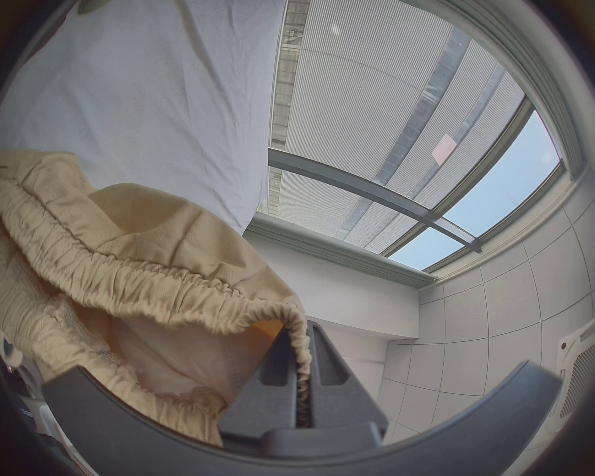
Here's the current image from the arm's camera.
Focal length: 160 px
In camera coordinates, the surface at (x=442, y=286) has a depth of 1.77 meters.
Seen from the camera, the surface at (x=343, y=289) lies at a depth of 2.01 meters.
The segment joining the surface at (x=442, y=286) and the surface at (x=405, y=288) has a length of 0.56 meters.
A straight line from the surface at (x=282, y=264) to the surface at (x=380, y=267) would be 1.29 meters long.
